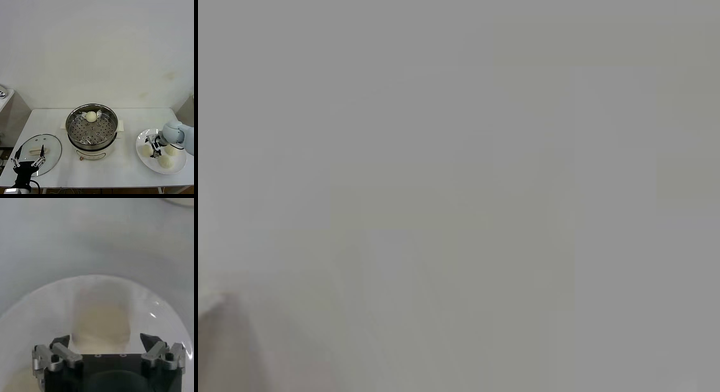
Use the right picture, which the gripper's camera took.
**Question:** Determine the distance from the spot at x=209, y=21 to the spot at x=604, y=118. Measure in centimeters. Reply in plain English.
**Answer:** The actual distance between the spot at x=209, y=21 and the spot at x=604, y=118 is close to 35.4 centimeters.

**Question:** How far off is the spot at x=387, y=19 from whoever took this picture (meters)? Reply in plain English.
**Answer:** The camera is separated from the spot at x=387, y=19 by 0.713 meters.

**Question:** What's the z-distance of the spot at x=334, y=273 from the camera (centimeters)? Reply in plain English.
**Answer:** The z-distance from the camera to the spot at x=334, y=273 is 75.6 centimeters.

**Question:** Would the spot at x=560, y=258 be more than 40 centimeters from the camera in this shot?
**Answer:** yes

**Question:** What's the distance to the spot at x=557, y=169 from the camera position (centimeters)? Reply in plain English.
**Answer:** The range from the camera to the spot at x=557, y=169 is 70.1 centimeters.

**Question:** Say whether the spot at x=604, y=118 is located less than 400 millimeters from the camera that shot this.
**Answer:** no

